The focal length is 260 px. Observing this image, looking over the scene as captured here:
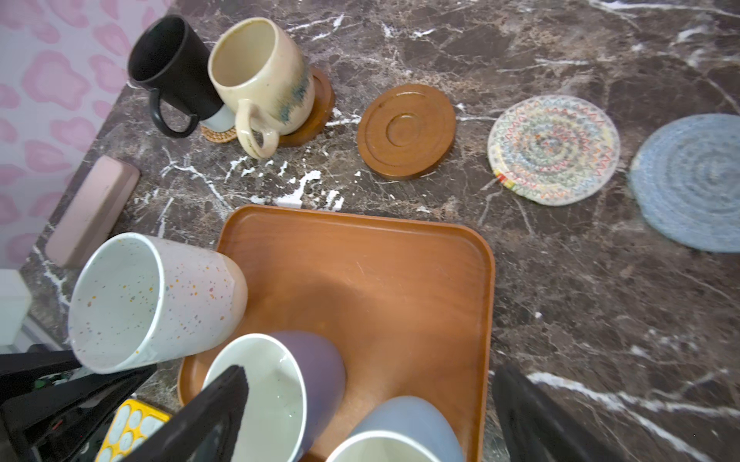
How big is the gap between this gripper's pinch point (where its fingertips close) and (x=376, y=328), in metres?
0.159

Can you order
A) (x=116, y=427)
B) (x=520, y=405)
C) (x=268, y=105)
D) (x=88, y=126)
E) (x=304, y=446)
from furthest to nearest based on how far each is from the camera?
(x=88, y=126) → (x=116, y=427) → (x=268, y=105) → (x=304, y=446) → (x=520, y=405)

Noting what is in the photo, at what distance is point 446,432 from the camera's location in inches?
6.41

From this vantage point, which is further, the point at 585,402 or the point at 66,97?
the point at 66,97

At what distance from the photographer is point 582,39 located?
266mm

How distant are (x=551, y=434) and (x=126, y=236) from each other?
10.28 inches

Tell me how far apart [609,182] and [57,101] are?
2.792ft

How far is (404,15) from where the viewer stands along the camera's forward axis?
0.345 meters

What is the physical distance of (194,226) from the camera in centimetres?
35.7

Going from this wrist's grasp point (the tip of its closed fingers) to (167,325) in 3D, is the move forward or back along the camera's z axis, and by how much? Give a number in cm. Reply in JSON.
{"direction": "forward", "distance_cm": 8.0}

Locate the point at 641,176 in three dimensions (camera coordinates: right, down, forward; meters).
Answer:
(0.227, -0.042, 0.216)

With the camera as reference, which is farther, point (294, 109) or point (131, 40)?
point (131, 40)

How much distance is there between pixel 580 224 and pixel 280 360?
0.984 ft

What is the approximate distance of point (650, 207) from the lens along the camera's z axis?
20.8 cm

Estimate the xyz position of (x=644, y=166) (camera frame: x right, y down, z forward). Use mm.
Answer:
(231, -50, 217)

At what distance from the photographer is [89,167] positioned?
1.531ft

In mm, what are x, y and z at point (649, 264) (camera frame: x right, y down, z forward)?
(222, 25, 204)

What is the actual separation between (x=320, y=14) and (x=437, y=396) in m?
0.489

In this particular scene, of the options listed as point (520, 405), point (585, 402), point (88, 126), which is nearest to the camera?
point (520, 405)

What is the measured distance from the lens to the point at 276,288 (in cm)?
29.1

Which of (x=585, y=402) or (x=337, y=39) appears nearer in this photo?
(x=585, y=402)

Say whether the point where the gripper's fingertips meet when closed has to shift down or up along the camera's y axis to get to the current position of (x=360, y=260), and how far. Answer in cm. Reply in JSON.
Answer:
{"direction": "up", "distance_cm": 2.1}

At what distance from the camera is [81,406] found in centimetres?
19.0

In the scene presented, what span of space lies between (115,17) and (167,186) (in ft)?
1.359

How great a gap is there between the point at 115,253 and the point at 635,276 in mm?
408

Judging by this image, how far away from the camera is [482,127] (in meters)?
0.273

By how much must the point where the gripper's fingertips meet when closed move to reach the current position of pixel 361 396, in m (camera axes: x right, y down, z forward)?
(-0.004, 0.091, 0.142)
